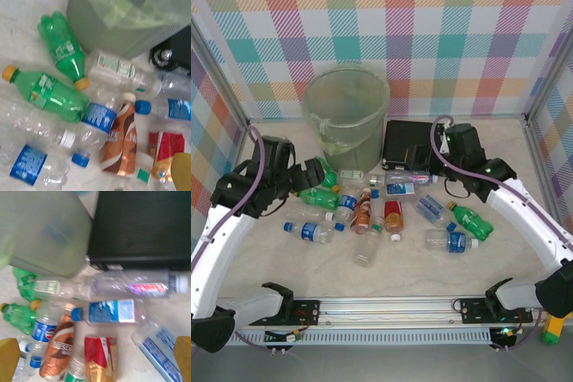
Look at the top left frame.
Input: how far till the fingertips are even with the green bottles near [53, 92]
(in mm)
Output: 217 millimetres
